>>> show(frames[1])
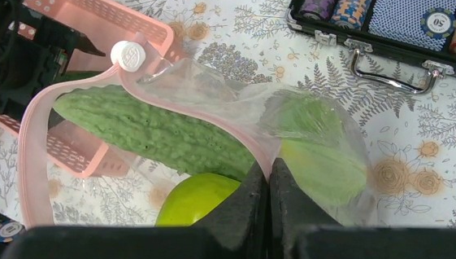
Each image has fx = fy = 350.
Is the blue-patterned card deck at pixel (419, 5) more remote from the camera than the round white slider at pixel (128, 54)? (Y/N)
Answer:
Y.
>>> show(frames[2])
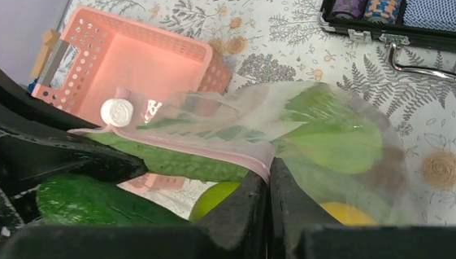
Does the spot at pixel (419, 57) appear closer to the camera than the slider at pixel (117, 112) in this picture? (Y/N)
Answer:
Y.
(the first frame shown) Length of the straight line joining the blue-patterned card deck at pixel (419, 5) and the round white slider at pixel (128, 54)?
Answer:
About 37.8cm.
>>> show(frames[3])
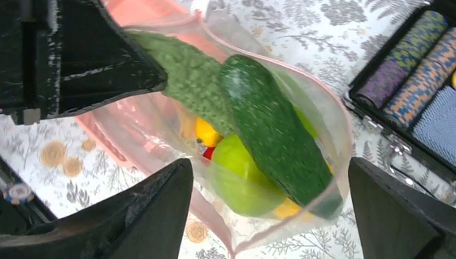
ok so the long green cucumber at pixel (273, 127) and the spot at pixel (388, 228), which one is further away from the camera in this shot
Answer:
The long green cucumber at pixel (273, 127).
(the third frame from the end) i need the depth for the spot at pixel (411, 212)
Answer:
About 37.9cm.
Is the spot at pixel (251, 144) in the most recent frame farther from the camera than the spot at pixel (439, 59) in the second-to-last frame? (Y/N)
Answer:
N.
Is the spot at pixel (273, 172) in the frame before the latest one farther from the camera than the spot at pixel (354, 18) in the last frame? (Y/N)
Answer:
N.
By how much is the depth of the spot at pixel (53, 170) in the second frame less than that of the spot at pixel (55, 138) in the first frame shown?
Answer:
27.0cm.
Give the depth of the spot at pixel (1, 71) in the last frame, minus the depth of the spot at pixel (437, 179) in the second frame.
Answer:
-20.8cm.
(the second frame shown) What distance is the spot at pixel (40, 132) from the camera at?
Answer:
About 21.8cm.
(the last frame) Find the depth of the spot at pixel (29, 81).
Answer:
About 18.1cm.
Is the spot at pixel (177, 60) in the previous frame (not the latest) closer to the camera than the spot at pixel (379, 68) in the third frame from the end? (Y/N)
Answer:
N.
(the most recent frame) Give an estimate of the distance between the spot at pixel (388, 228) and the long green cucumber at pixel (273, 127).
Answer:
About 13.2cm.
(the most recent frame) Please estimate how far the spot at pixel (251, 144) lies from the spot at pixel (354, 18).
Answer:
About 40.8cm.
